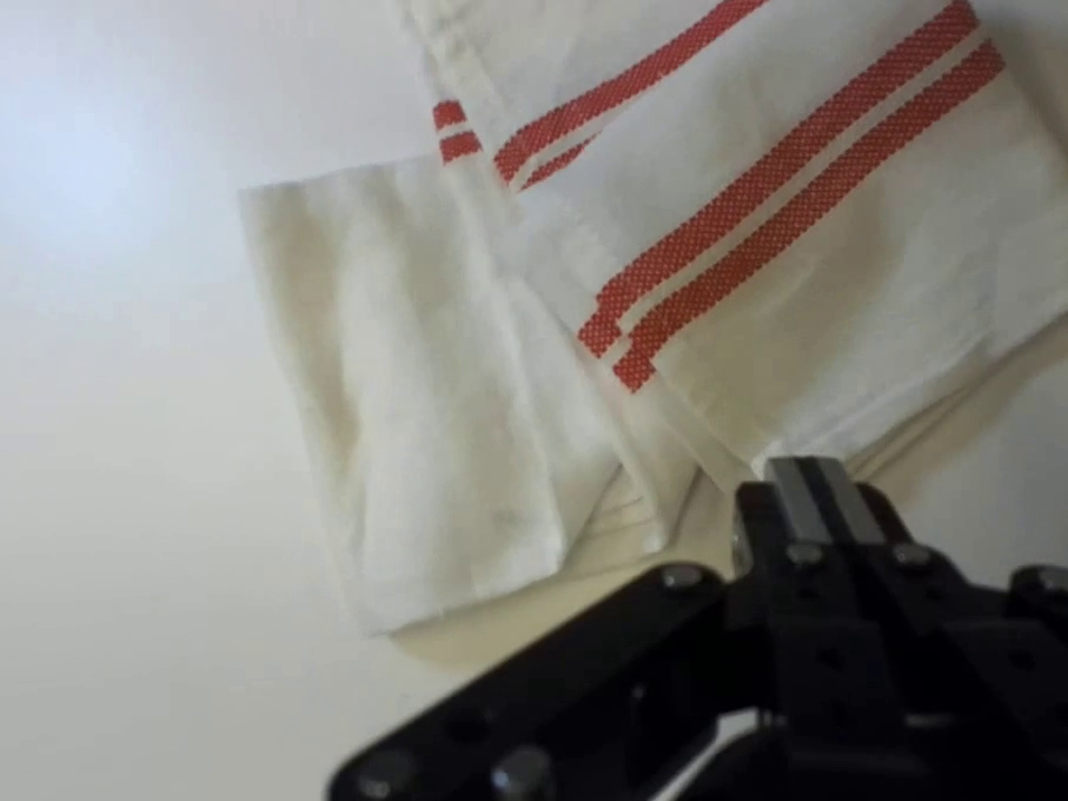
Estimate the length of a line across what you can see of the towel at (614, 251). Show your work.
Physical span ≈ 24.5 cm
Edges: (282, 346), (1042, 129)
Span in pixels = √((1042 − 282)² + (346 − 129)²) = 790 px
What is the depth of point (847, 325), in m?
0.251
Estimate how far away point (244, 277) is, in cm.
30.3
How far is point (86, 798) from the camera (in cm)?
30.9
